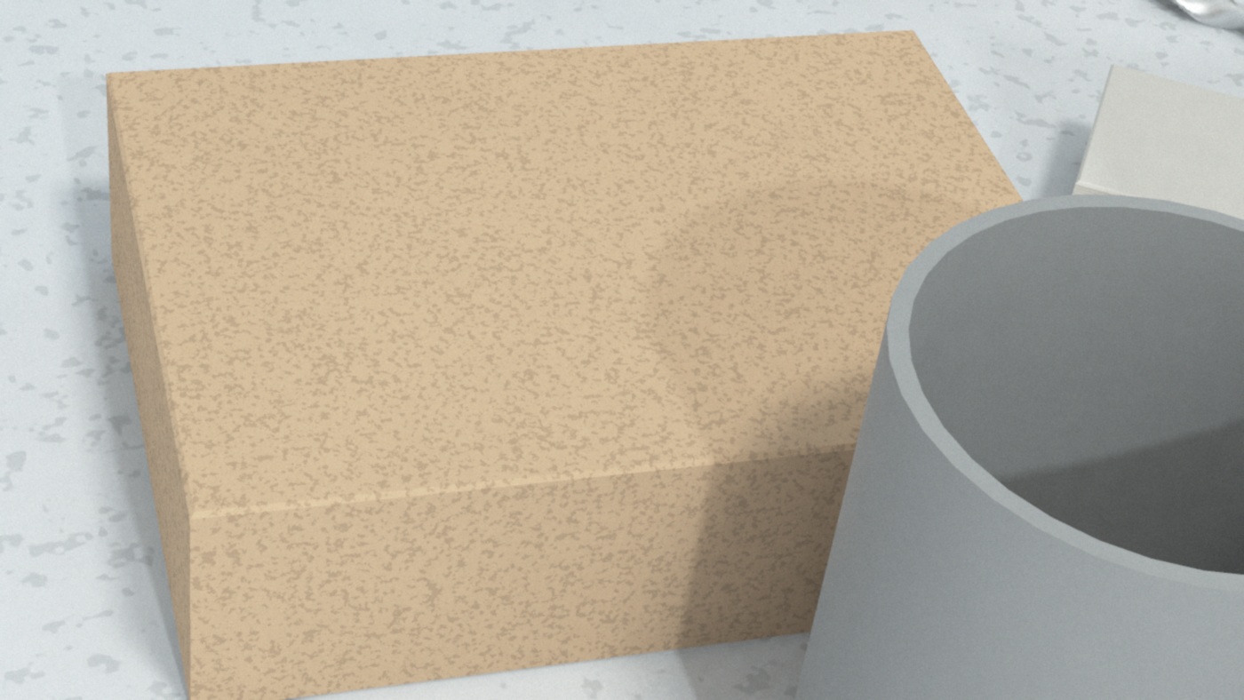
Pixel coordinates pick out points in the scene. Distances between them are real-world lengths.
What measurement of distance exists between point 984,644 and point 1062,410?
7.5cm

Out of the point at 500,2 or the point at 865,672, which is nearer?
the point at 865,672

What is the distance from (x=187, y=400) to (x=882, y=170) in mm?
146

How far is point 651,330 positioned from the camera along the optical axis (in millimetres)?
406

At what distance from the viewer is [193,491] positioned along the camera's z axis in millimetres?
363

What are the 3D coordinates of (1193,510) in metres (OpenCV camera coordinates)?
(0.092, 0.026, 0.378)

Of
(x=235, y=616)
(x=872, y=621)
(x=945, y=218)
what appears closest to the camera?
(x=872, y=621)

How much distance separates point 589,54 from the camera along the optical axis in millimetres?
470

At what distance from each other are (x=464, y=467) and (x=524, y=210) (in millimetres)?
70

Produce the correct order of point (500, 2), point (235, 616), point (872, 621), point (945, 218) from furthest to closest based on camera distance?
point (500, 2), point (945, 218), point (235, 616), point (872, 621)

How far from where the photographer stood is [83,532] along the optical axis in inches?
16.44

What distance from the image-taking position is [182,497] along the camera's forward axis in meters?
0.37

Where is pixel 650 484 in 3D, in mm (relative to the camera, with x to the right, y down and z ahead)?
(5, 22, 382)

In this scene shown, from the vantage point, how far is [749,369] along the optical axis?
401 mm

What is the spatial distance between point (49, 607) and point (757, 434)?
0.12 m

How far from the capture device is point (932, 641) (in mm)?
316

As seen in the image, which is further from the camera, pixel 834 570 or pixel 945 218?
pixel 945 218

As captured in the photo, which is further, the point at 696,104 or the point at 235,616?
the point at 696,104

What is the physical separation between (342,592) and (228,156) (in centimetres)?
9.4

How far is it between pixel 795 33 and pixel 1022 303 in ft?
0.75

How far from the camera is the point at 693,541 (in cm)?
39.4

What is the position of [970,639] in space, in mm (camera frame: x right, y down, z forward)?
(46, 38, 310)

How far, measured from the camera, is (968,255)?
0.34 m
